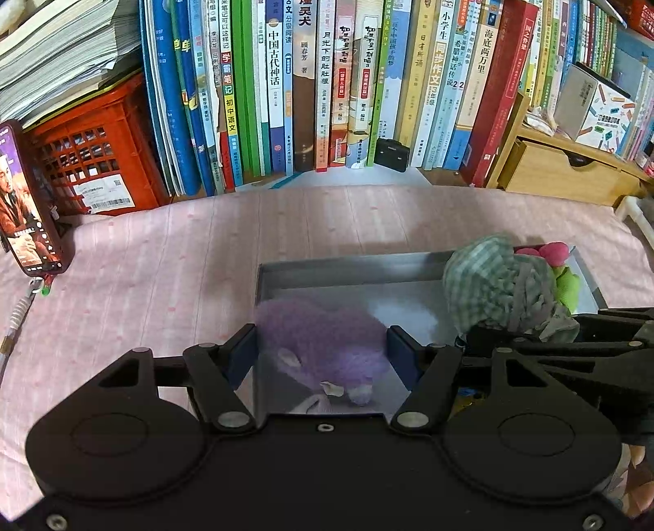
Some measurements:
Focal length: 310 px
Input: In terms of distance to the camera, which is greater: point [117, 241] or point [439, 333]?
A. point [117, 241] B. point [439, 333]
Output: A.
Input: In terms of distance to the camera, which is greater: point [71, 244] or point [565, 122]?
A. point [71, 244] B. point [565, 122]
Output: B.
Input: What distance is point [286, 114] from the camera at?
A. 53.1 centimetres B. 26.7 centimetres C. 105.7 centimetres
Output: B.
